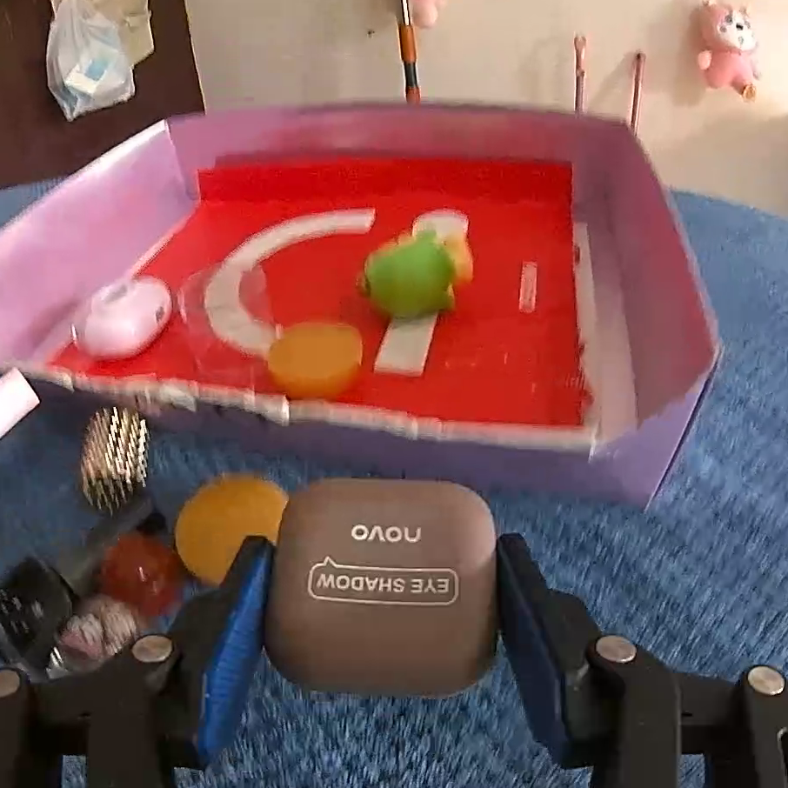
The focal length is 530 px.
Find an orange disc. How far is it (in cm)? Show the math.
Location: (315, 357)
Edge pixels: (267, 358), (363, 361)
Apparent size = sqrt((363 - 267)^2 + (361 - 358)^2) = 96 px
Actual size: about 3.7 cm
Depth = focal length * actual size / apparent size = 530 * 3.7 / 96 = 20.4 cm
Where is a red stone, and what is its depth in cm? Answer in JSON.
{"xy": [141, 566], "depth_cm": 13.9}
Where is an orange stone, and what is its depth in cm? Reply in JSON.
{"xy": [228, 523], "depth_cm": 15.2}
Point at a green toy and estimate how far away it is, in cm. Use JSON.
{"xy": [410, 279], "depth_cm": 21.5}
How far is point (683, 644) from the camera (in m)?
0.127
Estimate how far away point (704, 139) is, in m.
1.033
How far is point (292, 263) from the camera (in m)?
0.282
